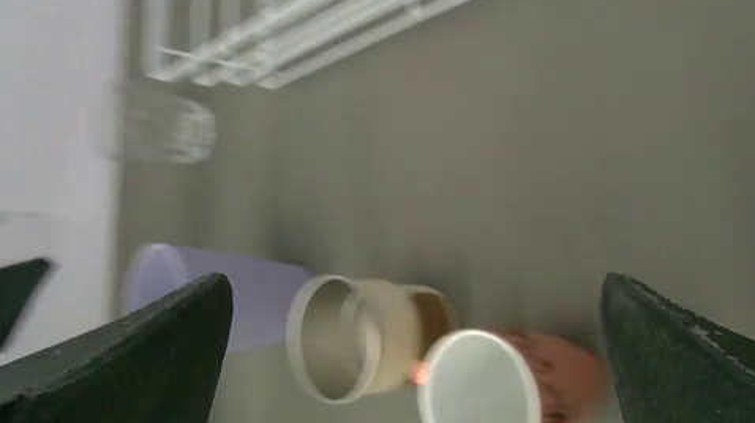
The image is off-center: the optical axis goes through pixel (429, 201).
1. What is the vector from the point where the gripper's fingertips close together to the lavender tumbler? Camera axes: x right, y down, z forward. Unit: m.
(-0.121, 0.045, 0.322)
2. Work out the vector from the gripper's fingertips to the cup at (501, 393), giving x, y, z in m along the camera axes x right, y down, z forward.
(0.041, 0.081, 0.176)
